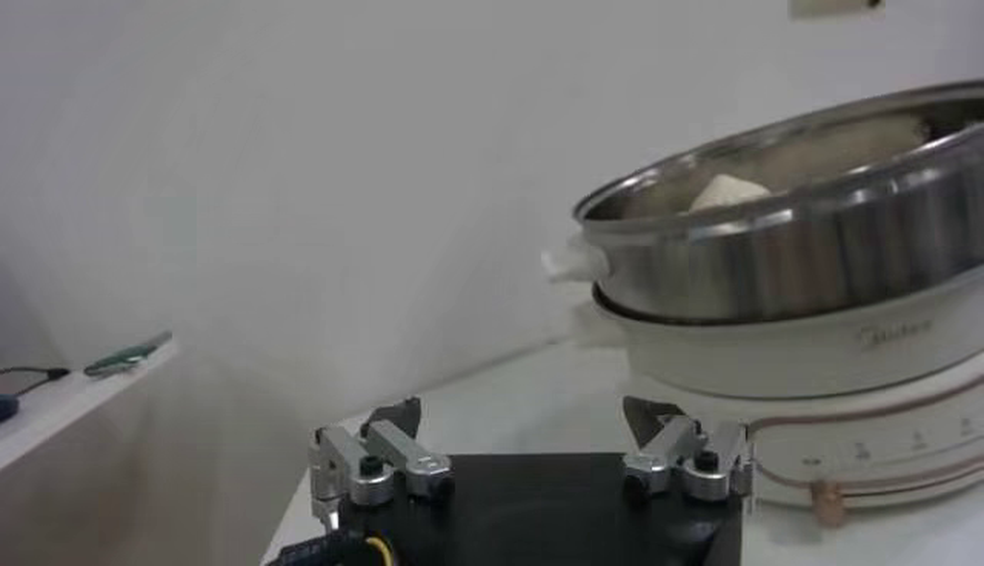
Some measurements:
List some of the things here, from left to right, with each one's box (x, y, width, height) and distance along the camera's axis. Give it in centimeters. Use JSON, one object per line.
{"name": "green tool", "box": [83, 331, 89, 47], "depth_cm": 51.8}
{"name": "white electric cooker", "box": [544, 83, 440, 426], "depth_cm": 27.0}
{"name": "stainless steel steamer pot", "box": [573, 82, 411, 243], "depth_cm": 24.8}

